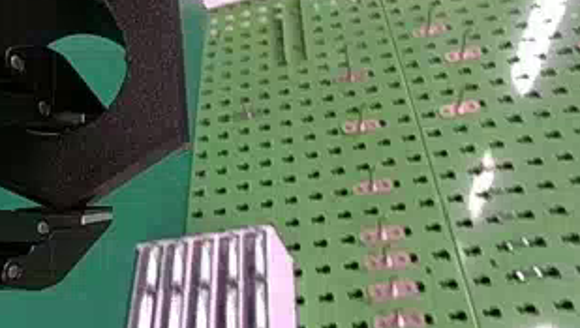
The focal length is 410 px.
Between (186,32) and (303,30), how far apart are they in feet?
0.994

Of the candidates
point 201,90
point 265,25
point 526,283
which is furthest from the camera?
point 265,25

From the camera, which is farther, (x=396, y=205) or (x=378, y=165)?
(x=378, y=165)

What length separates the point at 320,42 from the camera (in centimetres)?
104.0

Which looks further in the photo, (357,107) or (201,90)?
(201,90)

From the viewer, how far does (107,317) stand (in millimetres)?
531

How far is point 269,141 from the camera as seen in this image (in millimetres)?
894

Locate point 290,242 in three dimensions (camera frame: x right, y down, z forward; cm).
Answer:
(-0.1, 14.6, 75.1)

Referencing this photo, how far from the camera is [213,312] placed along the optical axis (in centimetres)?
54.9

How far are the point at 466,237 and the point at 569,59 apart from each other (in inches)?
18.04

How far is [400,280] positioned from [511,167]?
0.296 metres

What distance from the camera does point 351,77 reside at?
943mm

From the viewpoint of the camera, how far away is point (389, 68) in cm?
93.7

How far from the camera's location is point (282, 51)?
1.053 meters

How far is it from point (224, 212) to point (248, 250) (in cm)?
25.0

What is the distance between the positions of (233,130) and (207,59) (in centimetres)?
28.8

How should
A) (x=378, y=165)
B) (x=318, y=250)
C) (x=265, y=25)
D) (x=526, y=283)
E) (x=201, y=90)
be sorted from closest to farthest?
(x=526, y=283)
(x=318, y=250)
(x=378, y=165)
(x=201, y=90)
(x=265, y=25)

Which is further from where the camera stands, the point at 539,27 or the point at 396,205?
the point at 539,27

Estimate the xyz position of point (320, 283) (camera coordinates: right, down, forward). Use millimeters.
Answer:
(51, 206, 695)

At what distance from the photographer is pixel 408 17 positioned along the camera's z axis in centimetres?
101.5

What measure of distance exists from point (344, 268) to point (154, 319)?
319 millimetres

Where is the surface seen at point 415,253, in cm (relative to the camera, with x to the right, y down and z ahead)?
(21.1, 15.2, 68.8)

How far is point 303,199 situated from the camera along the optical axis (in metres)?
0.794
